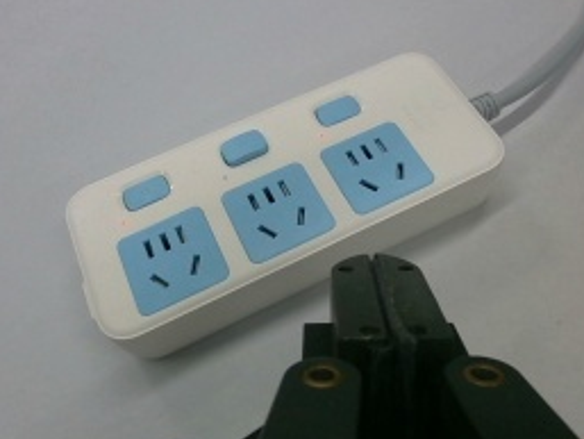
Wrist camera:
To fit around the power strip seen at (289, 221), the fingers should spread 7.3 centimetres.
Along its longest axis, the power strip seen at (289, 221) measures 16.7 centimetres.
